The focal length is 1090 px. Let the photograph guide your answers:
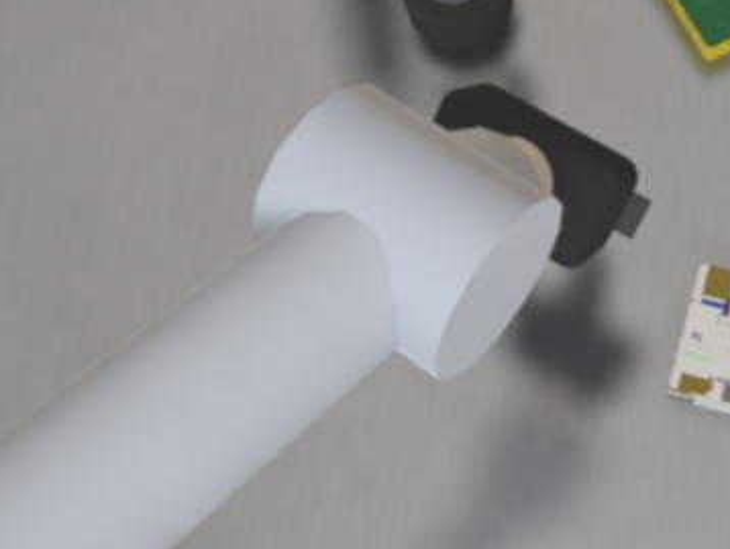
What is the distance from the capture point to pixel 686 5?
27.06 inches

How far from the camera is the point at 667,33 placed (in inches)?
27.97

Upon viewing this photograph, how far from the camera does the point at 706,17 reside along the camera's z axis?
681 mm

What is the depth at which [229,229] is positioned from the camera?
73.9 cm

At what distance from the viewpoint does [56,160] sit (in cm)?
78.6

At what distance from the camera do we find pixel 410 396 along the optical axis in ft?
2.21

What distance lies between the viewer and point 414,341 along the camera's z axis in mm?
370

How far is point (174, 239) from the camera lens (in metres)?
0.75

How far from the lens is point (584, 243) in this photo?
49.2 cm
